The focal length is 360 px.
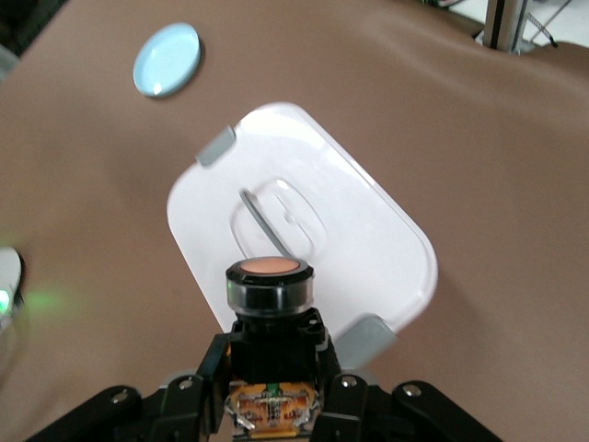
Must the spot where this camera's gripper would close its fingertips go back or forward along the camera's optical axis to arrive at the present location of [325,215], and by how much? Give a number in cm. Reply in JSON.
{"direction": "forward", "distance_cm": 23.8}

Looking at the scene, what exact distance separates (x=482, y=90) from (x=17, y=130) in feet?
3.891

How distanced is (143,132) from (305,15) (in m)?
0.431

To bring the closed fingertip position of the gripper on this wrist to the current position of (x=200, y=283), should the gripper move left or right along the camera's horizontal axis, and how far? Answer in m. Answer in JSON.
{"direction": "left", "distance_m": 0.110}

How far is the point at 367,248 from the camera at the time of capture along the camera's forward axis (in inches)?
14.67

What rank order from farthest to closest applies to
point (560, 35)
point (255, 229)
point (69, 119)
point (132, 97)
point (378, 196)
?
1. point (69, 119)
2. point (132, 97)
3. point (560, 35)
4. point (255, 229)
5. point (378, 196)

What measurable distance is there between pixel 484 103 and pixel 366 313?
1.249 ft

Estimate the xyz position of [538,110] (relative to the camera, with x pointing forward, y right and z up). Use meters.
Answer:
(0.494, 0.339, 0.158)

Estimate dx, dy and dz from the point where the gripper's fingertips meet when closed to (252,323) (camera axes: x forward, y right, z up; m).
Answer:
(-0.032, -0.006, 0.022)

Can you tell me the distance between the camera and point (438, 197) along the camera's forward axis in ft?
1.676

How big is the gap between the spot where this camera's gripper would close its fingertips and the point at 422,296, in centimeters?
22.1

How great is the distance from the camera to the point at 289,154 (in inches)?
17.43

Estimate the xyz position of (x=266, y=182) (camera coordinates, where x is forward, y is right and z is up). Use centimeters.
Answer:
(44.5, -3.8, 4.9)

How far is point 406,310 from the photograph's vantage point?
1.122ft

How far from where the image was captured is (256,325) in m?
0.132

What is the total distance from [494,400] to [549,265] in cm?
17.7

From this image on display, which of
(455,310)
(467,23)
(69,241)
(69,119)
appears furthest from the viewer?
(69,119)

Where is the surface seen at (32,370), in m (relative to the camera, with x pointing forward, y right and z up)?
(0.713, -0.533, -0.299)

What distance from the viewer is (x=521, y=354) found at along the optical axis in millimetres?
420

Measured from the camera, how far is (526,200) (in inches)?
18.38

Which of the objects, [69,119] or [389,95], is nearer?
[389,95]

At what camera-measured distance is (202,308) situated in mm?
603

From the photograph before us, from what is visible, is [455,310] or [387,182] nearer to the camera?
[455,310]

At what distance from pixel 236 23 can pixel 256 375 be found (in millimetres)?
836

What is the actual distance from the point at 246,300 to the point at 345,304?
0.251 metres

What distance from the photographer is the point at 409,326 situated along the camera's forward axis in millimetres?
476

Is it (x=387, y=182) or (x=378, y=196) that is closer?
(x=378, y=196)
